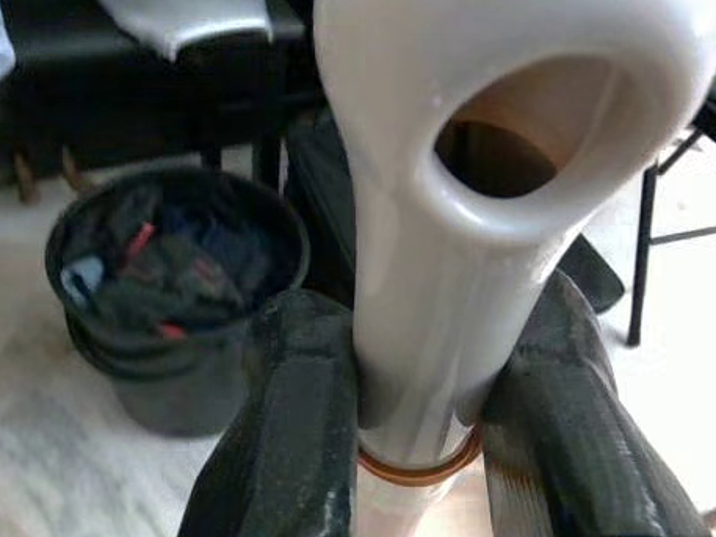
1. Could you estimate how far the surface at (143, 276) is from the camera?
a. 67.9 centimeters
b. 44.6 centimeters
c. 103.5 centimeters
a
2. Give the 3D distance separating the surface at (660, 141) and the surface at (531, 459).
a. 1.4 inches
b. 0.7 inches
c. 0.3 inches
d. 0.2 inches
a
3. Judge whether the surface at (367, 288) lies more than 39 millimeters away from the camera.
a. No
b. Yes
b
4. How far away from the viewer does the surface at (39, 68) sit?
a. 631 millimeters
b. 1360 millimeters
a
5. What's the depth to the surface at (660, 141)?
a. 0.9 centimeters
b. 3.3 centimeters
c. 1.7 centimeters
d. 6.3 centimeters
d
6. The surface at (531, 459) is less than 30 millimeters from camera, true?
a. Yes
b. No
b
